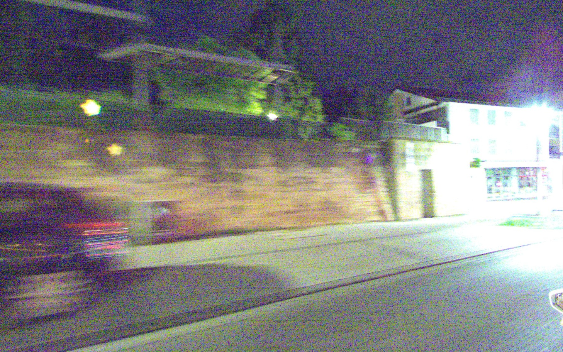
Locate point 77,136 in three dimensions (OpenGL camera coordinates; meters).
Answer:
(-4.72, 0.92, -6.61)

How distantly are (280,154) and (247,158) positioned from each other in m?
1.18

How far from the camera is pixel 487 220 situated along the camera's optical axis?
1169cm

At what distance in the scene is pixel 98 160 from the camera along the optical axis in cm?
678

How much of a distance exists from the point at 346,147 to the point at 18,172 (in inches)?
372

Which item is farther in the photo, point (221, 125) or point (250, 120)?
point (250, 120)

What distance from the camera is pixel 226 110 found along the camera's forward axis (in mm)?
10982

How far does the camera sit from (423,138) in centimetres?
1331

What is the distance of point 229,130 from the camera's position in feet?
33.7

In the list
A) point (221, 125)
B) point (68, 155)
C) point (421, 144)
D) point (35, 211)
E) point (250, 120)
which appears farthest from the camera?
point (421, 144)

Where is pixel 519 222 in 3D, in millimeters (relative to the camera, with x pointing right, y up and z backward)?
(8890, -1593, -10899)

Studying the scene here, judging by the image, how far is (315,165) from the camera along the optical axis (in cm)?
1019

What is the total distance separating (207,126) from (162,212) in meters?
3.66

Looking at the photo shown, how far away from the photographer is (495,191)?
25.4 m

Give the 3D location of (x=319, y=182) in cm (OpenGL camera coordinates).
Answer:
(125, -17, -1020)

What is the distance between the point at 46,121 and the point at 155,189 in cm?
335

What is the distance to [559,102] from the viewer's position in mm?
40423

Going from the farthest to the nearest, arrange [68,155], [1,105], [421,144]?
[421,144]
[1,105]
[68,155]

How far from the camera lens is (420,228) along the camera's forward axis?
9.33m

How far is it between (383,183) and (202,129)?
24.6 feet

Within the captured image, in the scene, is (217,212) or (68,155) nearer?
(68,155)

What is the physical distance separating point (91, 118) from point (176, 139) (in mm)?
2408

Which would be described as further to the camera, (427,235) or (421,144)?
(421,144)
